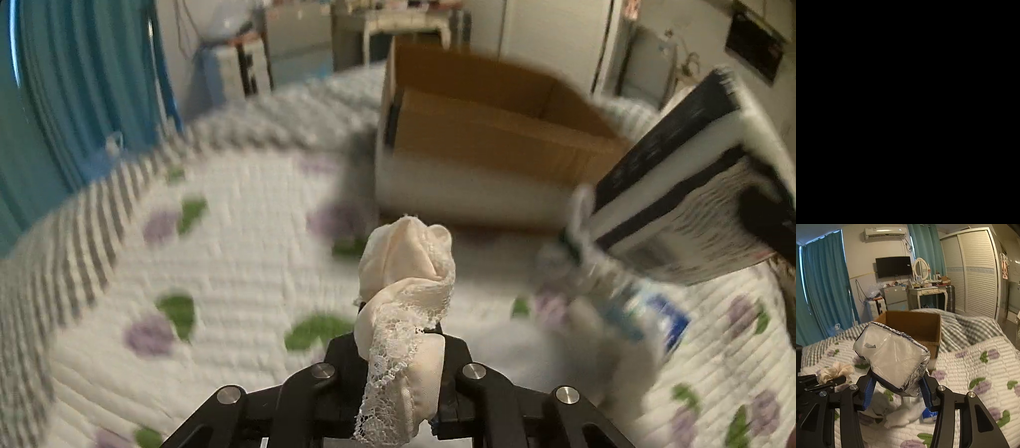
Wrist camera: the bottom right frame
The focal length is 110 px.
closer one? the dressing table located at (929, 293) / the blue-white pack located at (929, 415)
It looks like the blue-white pack is nearer.
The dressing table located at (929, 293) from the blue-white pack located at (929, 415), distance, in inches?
~78.5 inches
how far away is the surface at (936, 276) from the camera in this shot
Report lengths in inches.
Somewhere near 84.6 inches.
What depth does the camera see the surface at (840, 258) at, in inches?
About 52.9 inches from the camera.
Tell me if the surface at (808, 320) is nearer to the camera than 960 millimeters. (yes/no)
no
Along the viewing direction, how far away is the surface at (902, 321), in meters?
Roughly 0.418 meters.
